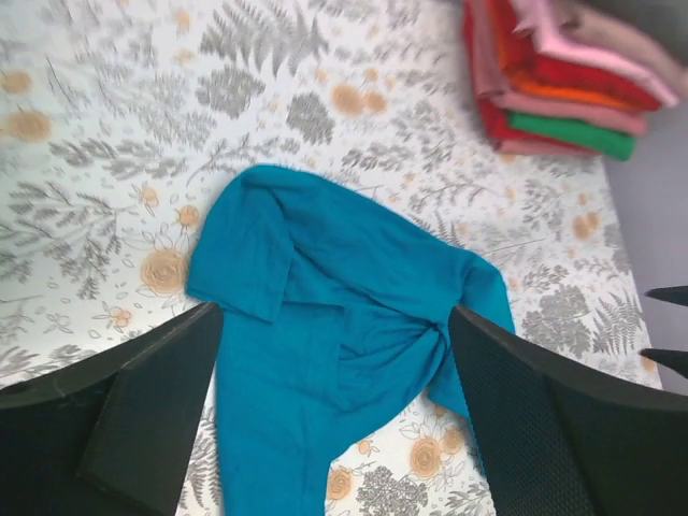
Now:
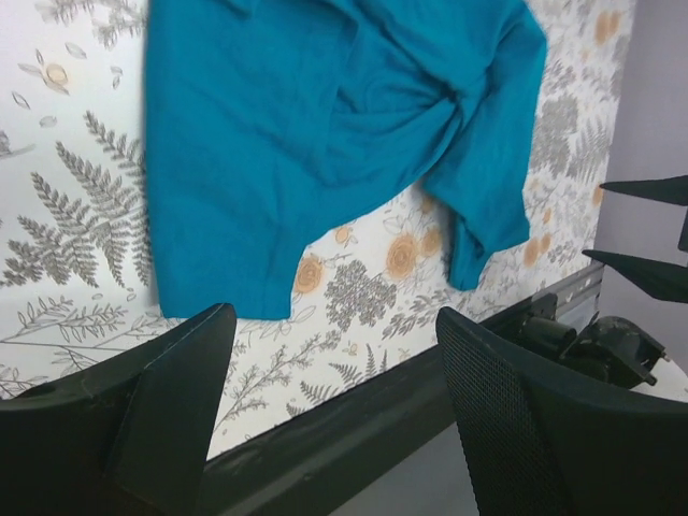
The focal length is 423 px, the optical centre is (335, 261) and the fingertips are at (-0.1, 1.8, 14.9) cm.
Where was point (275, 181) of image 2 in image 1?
[301, 417]
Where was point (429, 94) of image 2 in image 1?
[416, 328]
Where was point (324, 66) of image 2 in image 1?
[327, 335]
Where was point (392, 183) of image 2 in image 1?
[399, 399]
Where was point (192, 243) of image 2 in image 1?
[246, 470]
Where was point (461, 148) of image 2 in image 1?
[450, 364]
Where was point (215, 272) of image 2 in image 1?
[263, 490]
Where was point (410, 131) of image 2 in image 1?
[405, 358]
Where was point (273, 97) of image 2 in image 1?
[294, 363]
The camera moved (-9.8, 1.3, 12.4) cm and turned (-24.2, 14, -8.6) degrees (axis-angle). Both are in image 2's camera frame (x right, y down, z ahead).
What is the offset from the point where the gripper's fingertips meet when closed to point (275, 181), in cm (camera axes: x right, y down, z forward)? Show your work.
Same point in image 1: (301, 417)
Lens distortion: small
Corrected for the turn = (301, 417) rotated by (24.2, -14, 8.6) degrees = (187, 220)
Parallax in x = 187 - 275 = -88 px
Pixels from centre = 187 - 335 = -148 px
Depth = (focal length * move right - pixels from centre * move ahead) / parallax = (423 * (-9.8) - (-148) * 12.4) / (-88) = (-4145.4 - (-1835.2)) / (-88) = -2310.2 / (-88) = 26.3 cm
Right of the camera = (x - centre x) * depth / focal length = (275 - 335) * 26.3 / 423 = -3.7 cm
Down from the camera = (y - centre y) * depth / focal length = (181 - 261) * 26.3 / 423 = -5.0 cm
Offset = (right, down, depth) - fingertips = (-3.7, -5.0, 26.3) - (-0.1, 1.8, 14.9) = (-3.6, -6.8, 11.4) cm
If I closed now, would that point be between the fingertips? no
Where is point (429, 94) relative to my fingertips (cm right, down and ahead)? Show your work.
Same point in image 1: (416, 328)
Lens distortion: small
Corrected for the turn = (416, 328) rotated by (24.2, -14, 8.6) degrees = (314, 150)
Parallax in x = 314 - 429 = -115 px
Pixels from centre = 314 - 335 = -21 px
Depth = (focal length * move right - pixels from centre * move ahead) / parallax = (423 * (-9.8) - (-21) * 12.4) / (-115) = (-4145.4 - (-260.4)) / (-115) = -3885 / (-115) = 33.8 cm
Right of the camera ~ 7.6 cm
Down from the camera ~ -13.5 cm
Offset = (right, down, depth) - fingertips = (7.6, -13.5, 33.8) - (-0.1, 1.8, 14.9) = (7.7, -15.3, 18.9) cm
If I closed now, would that point be between the fingertips? no
